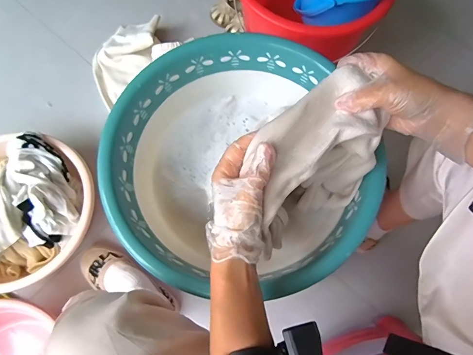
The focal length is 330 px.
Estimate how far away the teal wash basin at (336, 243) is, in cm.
49.2
